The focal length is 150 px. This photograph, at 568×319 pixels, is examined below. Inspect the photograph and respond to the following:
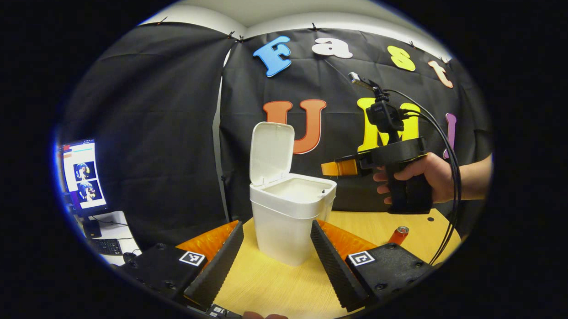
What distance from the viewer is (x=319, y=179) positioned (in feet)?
1.442

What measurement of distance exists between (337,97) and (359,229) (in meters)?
0.684

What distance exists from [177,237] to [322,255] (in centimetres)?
91.3

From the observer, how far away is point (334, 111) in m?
0.616

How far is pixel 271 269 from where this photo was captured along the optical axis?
32.1cm

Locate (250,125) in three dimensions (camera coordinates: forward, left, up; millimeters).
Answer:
(741, 176, 204)

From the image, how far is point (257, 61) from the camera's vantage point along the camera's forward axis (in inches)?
28.06

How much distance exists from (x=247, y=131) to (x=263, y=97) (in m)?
0.229

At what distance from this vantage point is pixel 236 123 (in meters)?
0.752

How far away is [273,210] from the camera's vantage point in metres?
0.294

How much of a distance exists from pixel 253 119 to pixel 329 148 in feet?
1.372

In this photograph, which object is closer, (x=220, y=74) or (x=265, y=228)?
(x=265, y=228)

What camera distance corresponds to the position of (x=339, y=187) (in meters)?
0.641

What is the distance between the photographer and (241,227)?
12.8 centimetres

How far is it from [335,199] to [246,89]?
0.827 metres

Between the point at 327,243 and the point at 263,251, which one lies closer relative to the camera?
the point at 327,243

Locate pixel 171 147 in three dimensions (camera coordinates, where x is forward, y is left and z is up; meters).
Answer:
(0.573, 0.566, 0.072)

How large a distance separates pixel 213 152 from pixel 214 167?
10.4 cm

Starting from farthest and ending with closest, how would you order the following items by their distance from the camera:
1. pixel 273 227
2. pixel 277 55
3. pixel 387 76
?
pixel 277 55 → pixel 387 76 → pixel 273 227

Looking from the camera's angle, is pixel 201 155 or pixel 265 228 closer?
pixel 265 228

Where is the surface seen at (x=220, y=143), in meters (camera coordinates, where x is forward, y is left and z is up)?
(0.787, 0.368, 0.110)

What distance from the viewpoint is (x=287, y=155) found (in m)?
0.459

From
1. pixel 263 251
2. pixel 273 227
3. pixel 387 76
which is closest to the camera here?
pixel 273 227
